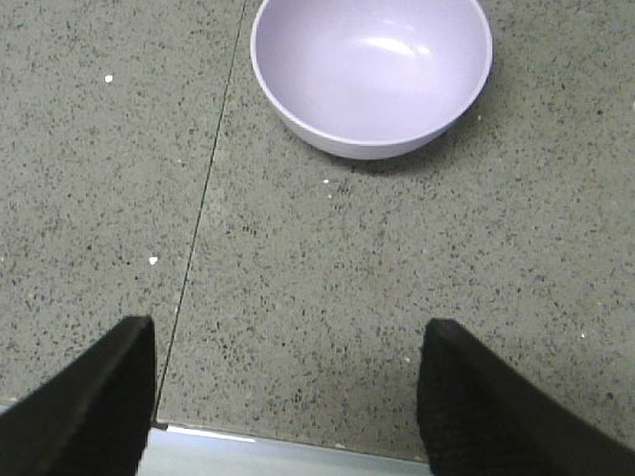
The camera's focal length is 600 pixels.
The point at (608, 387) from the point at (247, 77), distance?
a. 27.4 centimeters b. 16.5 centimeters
a

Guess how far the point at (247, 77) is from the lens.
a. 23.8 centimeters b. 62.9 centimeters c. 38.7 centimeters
c

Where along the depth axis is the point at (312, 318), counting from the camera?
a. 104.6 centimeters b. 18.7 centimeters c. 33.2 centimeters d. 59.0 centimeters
c

